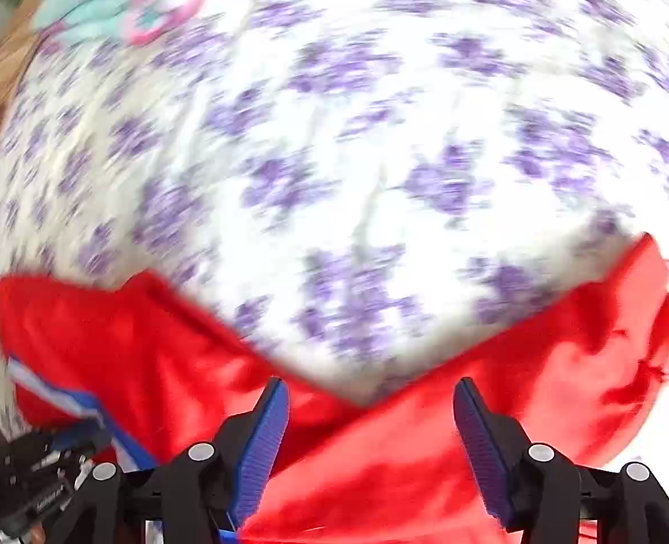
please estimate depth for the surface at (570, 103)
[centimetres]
Approximately 18.0 centimetres.
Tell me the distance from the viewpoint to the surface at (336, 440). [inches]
Approximately 7.2 inches.
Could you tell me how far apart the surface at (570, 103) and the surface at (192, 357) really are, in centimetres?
Approximately 30.7 centimetres.
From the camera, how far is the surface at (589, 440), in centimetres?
Approximately 15.4 centimetres.
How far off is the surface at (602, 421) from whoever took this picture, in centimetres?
Approximately 15.3 centimetres.
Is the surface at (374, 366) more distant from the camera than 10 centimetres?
Yes.
